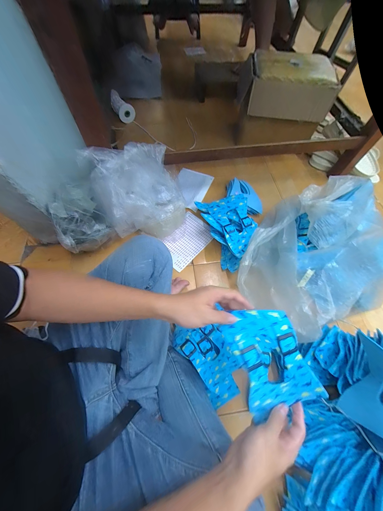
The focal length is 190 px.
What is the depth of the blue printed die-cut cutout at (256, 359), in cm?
30.1
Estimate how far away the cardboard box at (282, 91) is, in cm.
73.7
